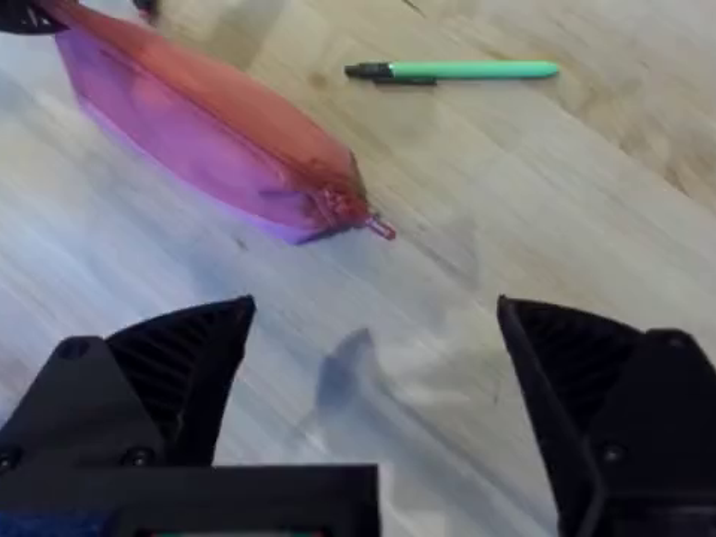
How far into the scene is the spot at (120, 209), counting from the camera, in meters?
0.406 m

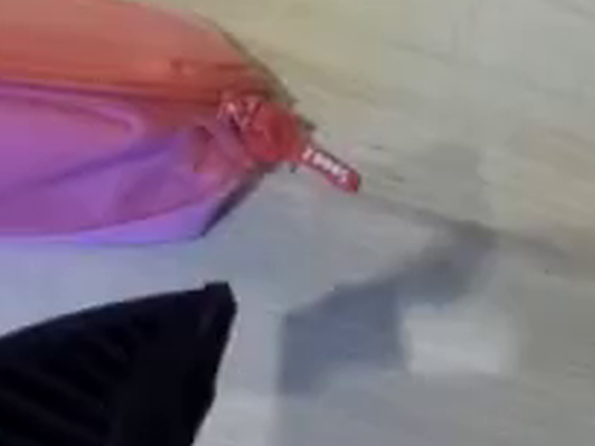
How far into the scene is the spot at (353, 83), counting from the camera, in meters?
0.385 m

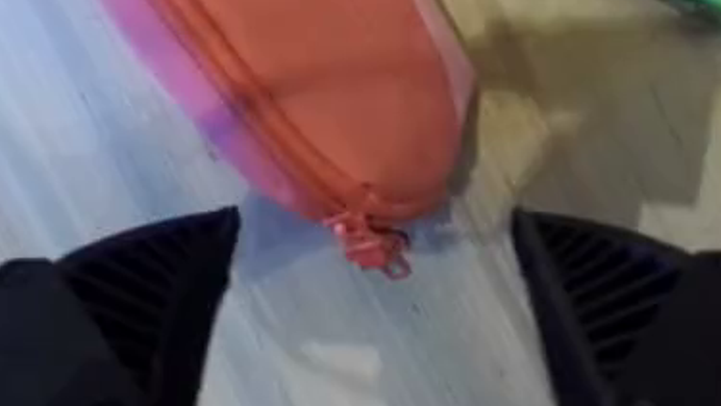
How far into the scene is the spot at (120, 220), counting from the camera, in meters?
0.286 m

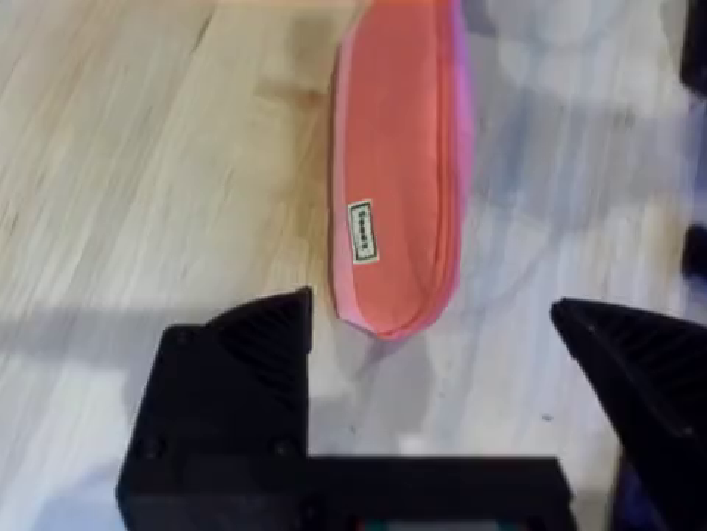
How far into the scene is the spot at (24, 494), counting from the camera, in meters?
0.274 m

